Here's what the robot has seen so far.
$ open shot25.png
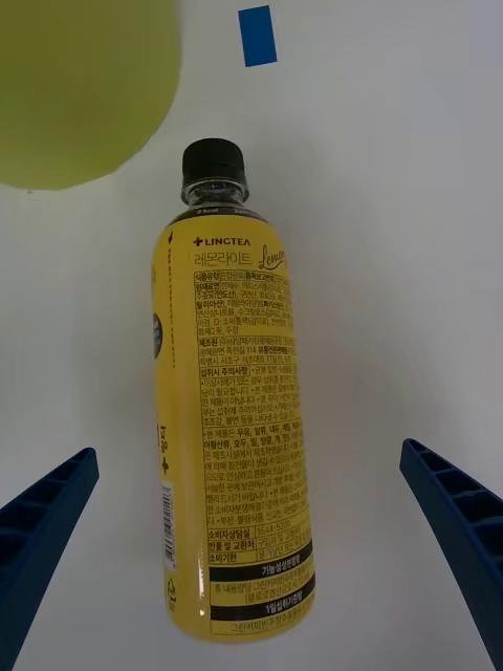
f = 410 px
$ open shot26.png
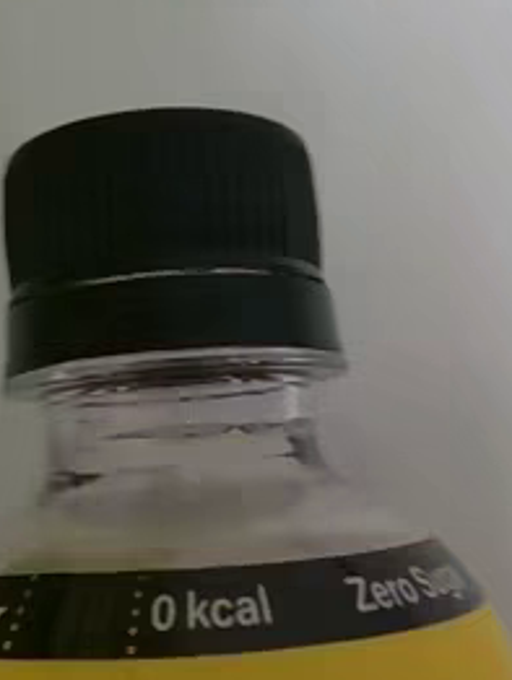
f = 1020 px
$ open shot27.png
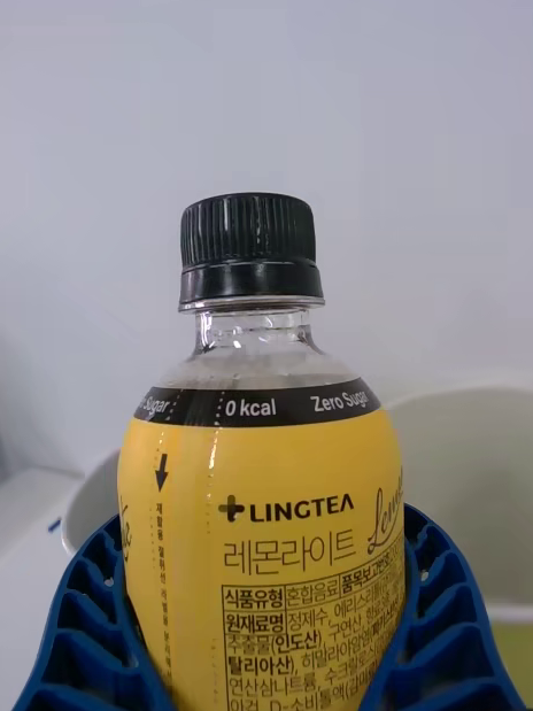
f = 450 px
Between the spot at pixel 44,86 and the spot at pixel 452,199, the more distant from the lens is the spot at pixel 44,86.
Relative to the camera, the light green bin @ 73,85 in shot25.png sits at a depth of 174mm.
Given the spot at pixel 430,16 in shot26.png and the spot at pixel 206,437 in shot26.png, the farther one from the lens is the spot at pixel 430,16 in shot26.png.
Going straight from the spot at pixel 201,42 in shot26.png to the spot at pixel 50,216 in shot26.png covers 41mm.
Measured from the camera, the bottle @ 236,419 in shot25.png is 154mm away.
